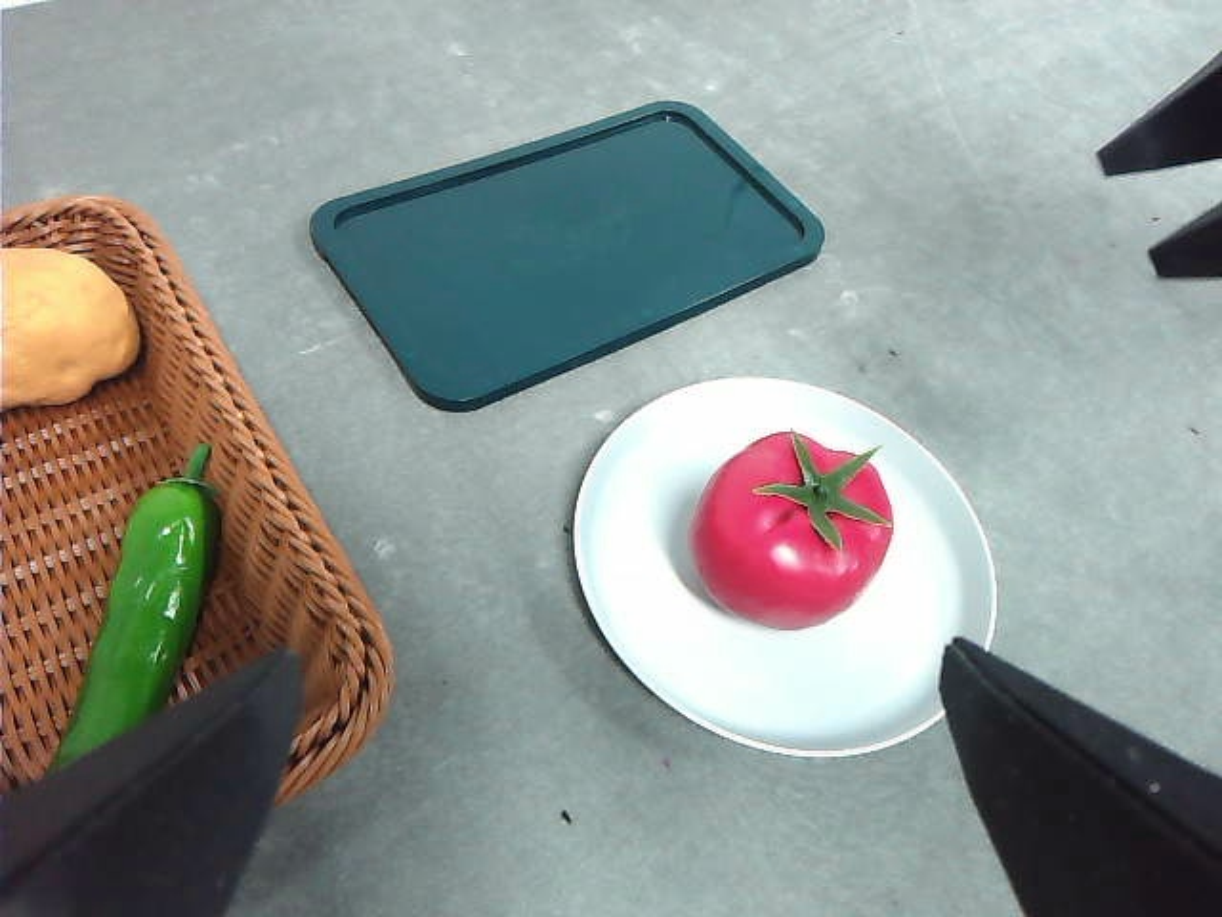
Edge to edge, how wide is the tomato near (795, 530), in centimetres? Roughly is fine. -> 7 cm wide.
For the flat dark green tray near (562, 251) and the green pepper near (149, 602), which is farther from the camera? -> The flat dark green tray is the farther one.
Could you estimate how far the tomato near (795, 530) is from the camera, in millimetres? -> I'd estimate 332 mm.
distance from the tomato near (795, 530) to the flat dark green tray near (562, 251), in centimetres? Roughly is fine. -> Somewhere around 24 cm.
